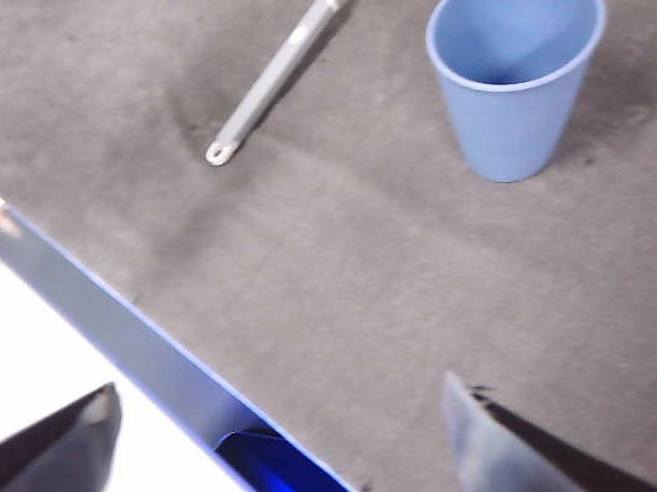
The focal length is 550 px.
Q: How far should the end effector advance along its axis to be level with the blue cup?
[A] 23.6 centimeters [B] 12.7 centimeters [C] 81.1 centimeters [D] 43.8 centimeters
A: A
Q: In the gripper frame, what is the left/right and up/down move toward the blue cup?
[A] 13.1 centimeters right, 8.1 centimeters down [B] 13.1 centimeters right, 8.1 centimeters up [C] 13.1 centimeters left, 8.1 centimeters up [D] 13.1 centimeters left, 8.1 centimeters down
A: B
